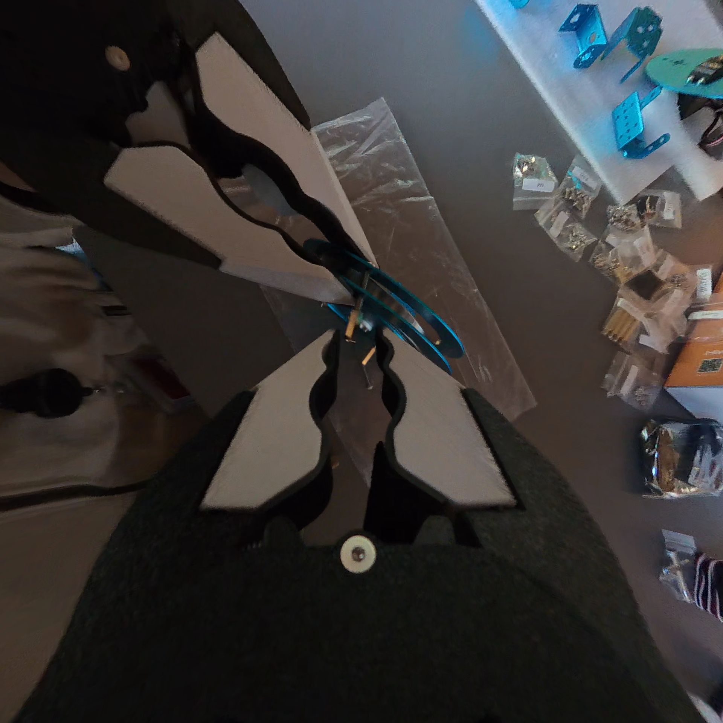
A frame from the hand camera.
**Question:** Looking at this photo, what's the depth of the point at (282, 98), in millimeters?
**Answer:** Somewhere near 116 mm.

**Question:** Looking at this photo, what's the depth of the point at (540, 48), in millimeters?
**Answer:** Somewhere near 312 mm.

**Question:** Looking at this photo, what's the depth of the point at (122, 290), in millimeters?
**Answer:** Somewhere near 225 mm.

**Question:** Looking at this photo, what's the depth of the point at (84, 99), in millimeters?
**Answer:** Somewhere near 90 mm.

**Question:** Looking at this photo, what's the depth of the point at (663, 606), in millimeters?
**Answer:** Somewhere near 284 mm.

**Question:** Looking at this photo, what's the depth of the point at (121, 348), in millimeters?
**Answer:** Somewhere near 236 mm.

